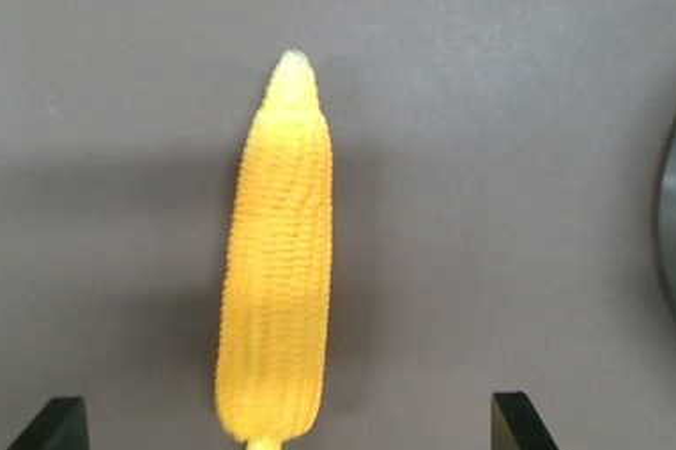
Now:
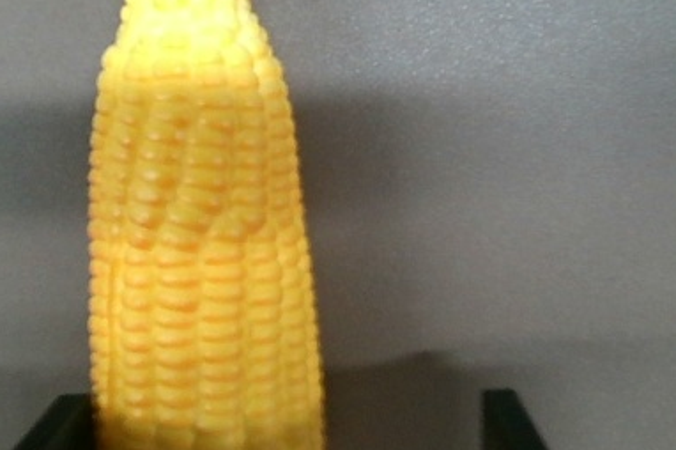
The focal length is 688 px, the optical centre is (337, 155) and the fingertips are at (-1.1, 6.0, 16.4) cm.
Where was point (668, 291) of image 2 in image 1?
[508, 251]
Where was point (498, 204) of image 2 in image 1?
[427, 207]
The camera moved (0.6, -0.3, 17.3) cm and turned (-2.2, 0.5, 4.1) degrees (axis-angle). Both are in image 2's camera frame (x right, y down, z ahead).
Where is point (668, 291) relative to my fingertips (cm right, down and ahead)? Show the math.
Same point in image 1: (508, 251)
Lens distortion: small
With the camera's turn undone = (508, 251) rotated by (2.2, -0.5, -4.1) degrees = (506, 212)
Shift in x = 506 - 668 = -162 px
Pixels from centre = 506 - 337 = 169 px
Depth = (focal length * move right - pixels from centre * move ahead) / shift = (688 * 0.6 - 169 * 17.3) / (-162) = (412.8 - 2923.7) / (-162) = -2510.9 / (-162) = 15.5 cm
Right of the camera = (x - centre x) * depth / focal length = (668 - 337) * 15.5 / 688 = 7.5 cm
Down from the camera = (y - centre y) * depth / focal length = (291 - 155) * 15.5 / 688 = 3.1 cm
From the fingertips = (right, down, depth) - fingertips = (7.5, 3.1, 15.5) - (-1.1, 6.0, 16.4) = (8.6, -2.9, -0.9) cm
Is that point where the fingertips would close? no
